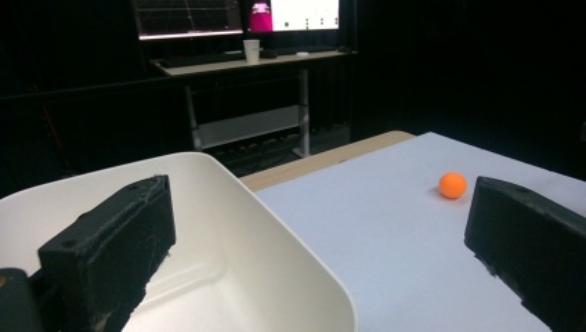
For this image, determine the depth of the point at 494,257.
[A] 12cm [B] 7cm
[B] 7cm
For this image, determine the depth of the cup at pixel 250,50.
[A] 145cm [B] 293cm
[A] 145cm
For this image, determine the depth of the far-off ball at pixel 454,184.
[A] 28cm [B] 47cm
[B] 47cm
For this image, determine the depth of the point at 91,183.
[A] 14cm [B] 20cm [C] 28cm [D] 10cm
[C] 28cm
